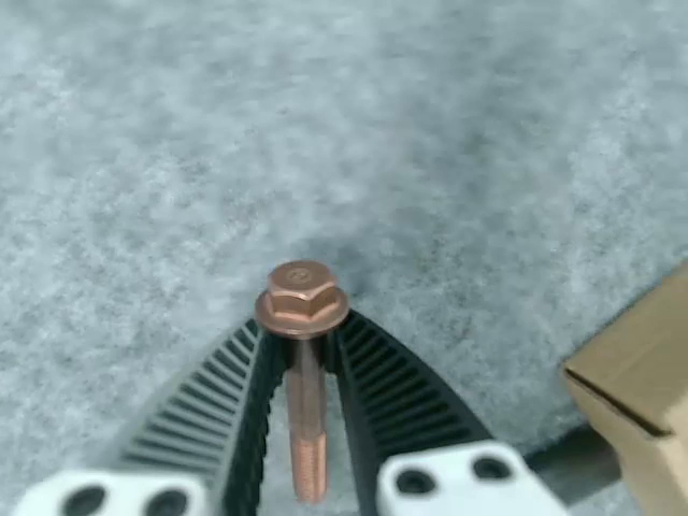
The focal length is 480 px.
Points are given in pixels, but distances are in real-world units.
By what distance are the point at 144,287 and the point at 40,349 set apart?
2.9 centimetres

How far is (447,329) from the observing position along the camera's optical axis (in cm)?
14.9

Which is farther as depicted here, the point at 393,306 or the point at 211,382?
the point at 393,306

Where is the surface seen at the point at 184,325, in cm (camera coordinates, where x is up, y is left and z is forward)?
(-1.7, 4.2, 12.9)

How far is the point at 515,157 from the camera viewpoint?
5.67 inches

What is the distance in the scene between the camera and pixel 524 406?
160mm

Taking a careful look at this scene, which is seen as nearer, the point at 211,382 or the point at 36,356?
the point at 211,382

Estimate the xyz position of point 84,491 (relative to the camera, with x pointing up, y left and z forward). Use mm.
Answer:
(-31, 35, 66)

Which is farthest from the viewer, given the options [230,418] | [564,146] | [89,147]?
[564,146]

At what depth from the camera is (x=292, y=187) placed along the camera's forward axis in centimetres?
13.0

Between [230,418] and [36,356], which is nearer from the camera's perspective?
[230,418]

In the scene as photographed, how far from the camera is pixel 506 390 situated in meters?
0.158

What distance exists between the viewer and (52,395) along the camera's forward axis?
123mm

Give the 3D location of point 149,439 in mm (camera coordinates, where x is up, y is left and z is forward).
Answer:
(-29, 32, 81)

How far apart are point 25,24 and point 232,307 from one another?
8.1 cm

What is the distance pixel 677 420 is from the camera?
0.412 ft

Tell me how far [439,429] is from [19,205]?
107 mm

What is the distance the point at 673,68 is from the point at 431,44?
0.269 feet

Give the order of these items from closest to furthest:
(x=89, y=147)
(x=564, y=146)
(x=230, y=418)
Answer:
(x=230, y=418)
(x=89, y=147)
(x=564, y=146)

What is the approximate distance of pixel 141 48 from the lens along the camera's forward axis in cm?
11.5

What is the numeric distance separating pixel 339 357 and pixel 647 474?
11.2 cm

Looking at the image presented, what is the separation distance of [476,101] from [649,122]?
59 mm

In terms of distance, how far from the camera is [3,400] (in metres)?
0.121
